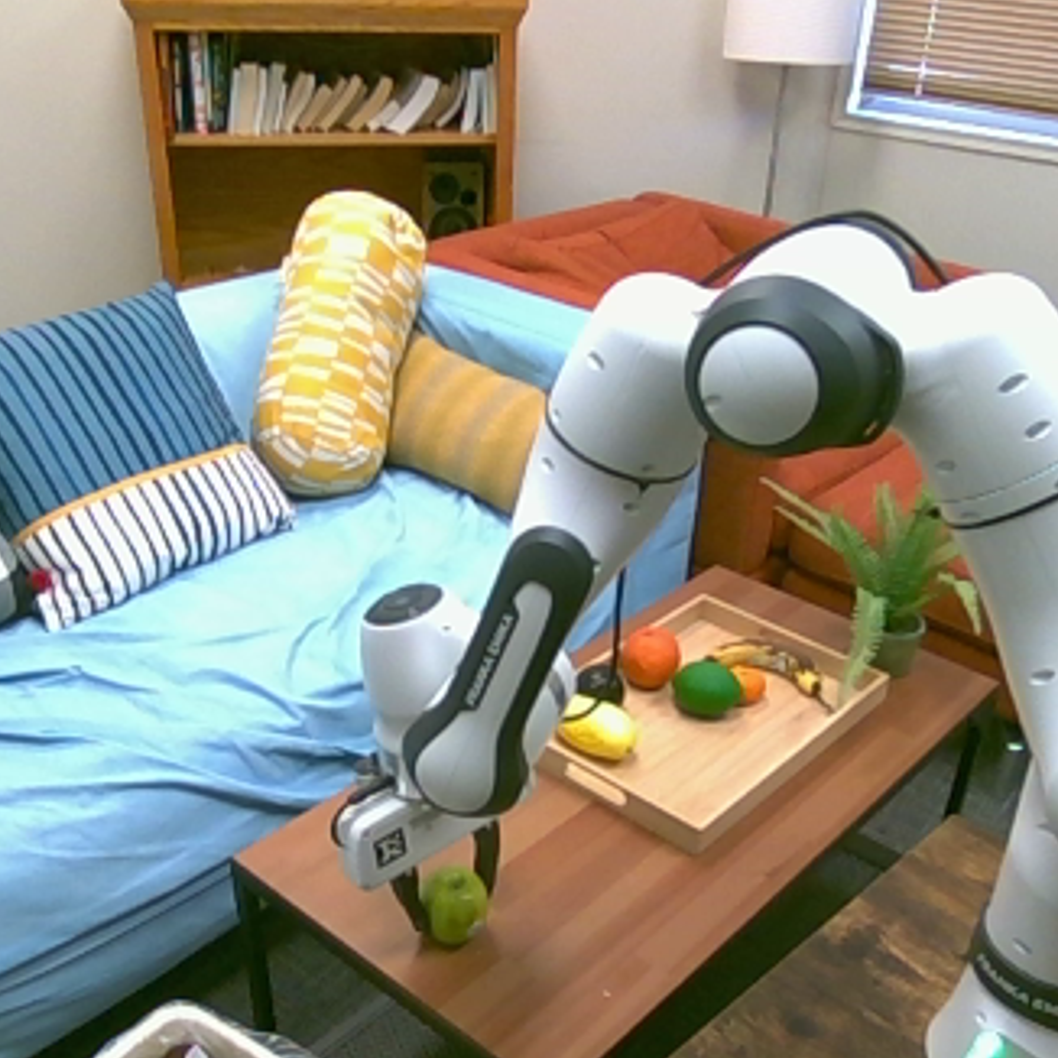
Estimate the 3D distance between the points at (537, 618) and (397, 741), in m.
0.235
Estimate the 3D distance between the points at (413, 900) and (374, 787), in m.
0.135
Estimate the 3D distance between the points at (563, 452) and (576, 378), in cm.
5.0
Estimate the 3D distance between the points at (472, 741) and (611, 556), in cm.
17.4
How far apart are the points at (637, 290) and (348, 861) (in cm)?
54.9
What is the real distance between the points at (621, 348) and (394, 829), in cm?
48.2
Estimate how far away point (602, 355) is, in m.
0.845
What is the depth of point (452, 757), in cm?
96.6
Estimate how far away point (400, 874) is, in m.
1.167
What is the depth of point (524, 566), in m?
0.892
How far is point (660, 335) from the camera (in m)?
0.818
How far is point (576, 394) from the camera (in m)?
0.869
